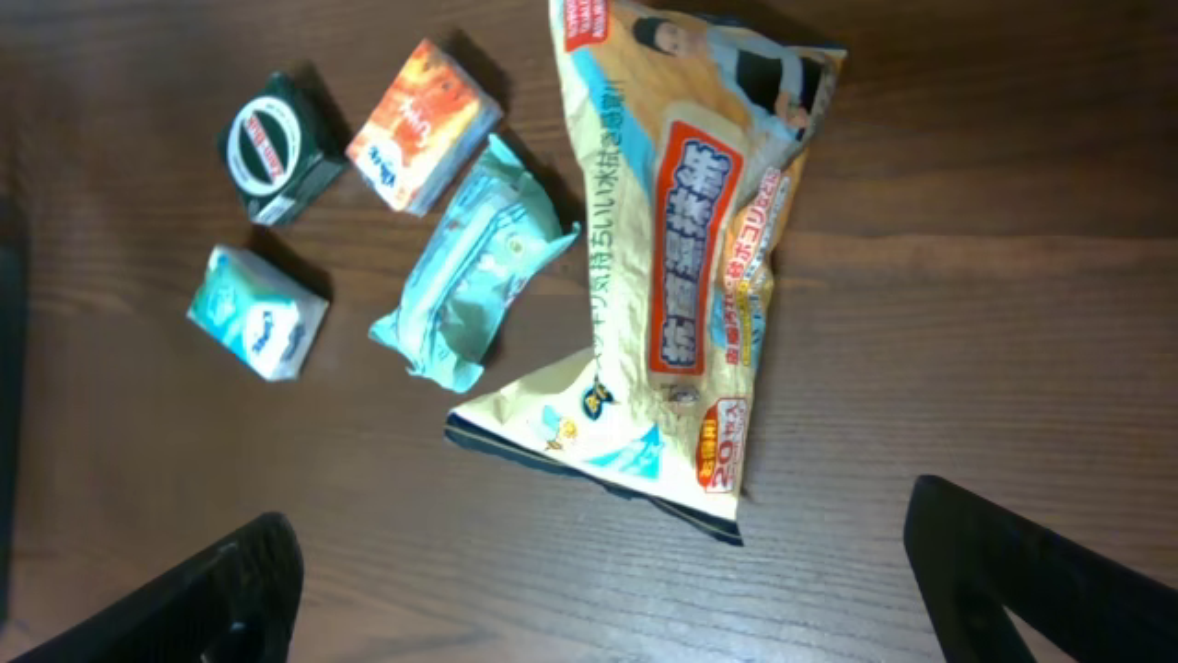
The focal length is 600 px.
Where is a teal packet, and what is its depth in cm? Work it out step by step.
Position in the image: (497, 240)
Opposite edges: (416, 374), (536, 182)
Apparent span = sqrt((536 - 416)^2 + (374 - 182)^2) = 226 px
Actual span ≈ 11.1 cm
Distance = focal length * actual span / apparent span = 600 * 11.1 / 226 = 29.5 cm
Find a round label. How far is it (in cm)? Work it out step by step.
Position in the image: (264, 144)
Opposite edges: (252, 195), (274, 97)
Apparent span = sqrt((274 - 252)^2 + (195 - 97)^2) = 100 px
Actual span ≈ 5.6 cm
Distance = focal length * actual span / apparent span = 600 * 5.6 / 100 = 33.6 cm
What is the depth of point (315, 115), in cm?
34.5
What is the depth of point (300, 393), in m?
0.364
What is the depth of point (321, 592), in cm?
35.9
